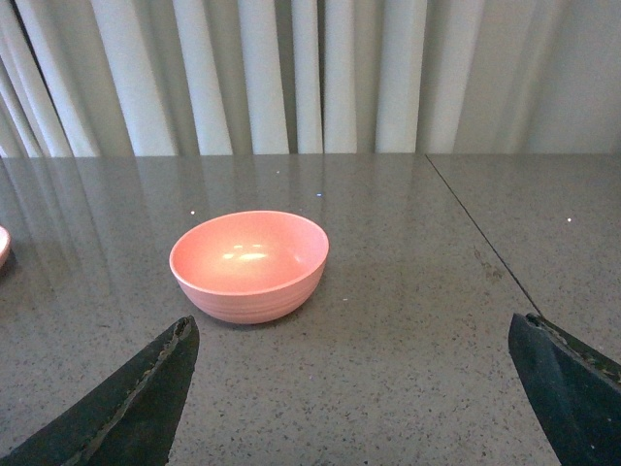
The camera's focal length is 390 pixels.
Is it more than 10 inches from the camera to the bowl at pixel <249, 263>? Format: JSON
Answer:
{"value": true}
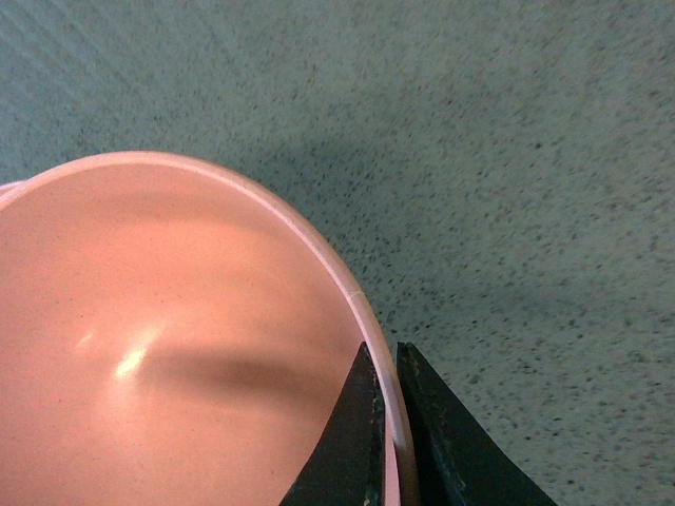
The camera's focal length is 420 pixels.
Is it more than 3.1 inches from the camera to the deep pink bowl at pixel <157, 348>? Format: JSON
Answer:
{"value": true}
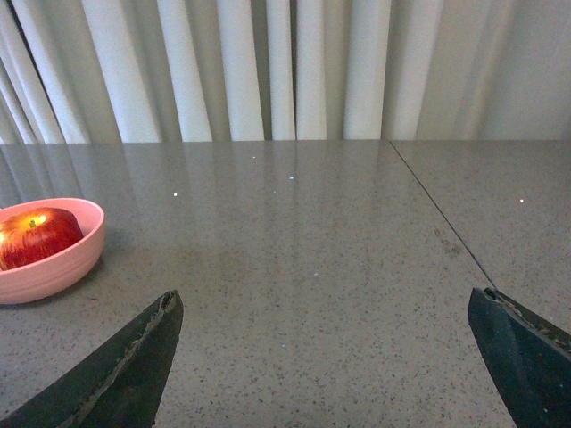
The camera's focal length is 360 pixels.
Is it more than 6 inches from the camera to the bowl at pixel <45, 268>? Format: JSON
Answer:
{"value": true}
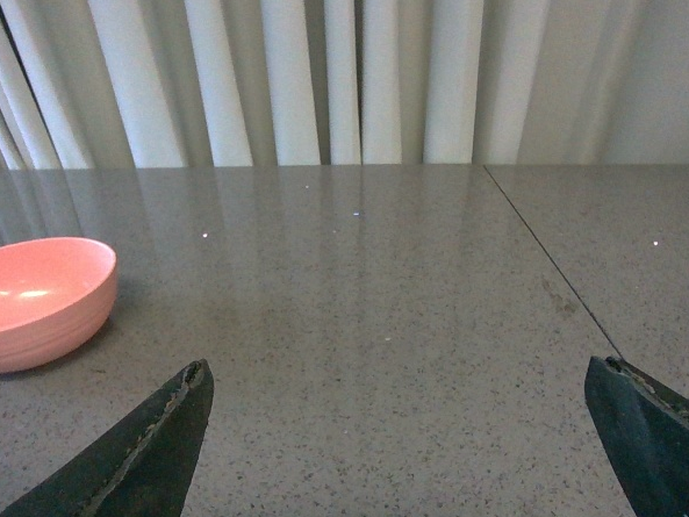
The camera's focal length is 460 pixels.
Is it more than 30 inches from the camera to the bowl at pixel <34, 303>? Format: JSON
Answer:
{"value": false}
